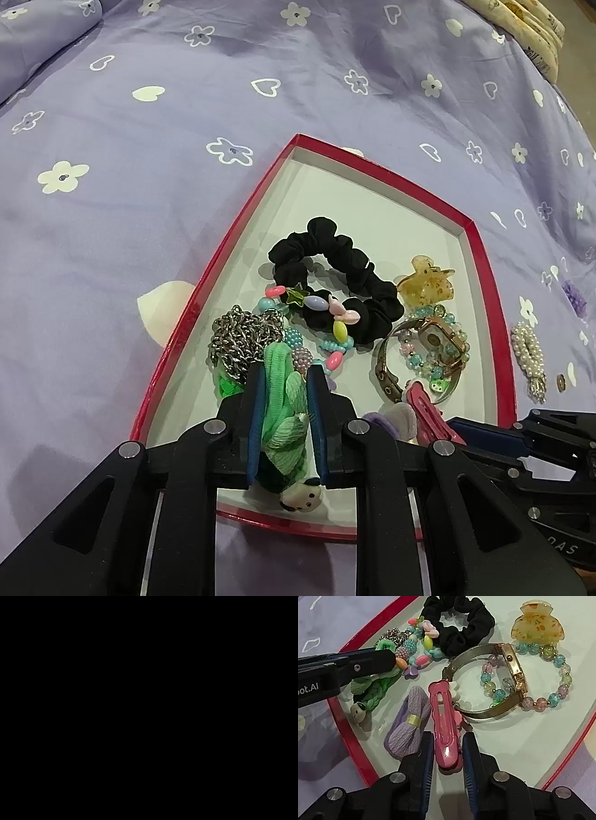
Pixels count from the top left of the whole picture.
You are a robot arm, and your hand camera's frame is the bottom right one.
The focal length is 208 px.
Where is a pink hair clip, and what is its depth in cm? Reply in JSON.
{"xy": [442, 723], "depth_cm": 13.1}
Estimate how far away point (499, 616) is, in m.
0.184
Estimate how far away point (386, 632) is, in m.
0.216
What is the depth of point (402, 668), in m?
0.180
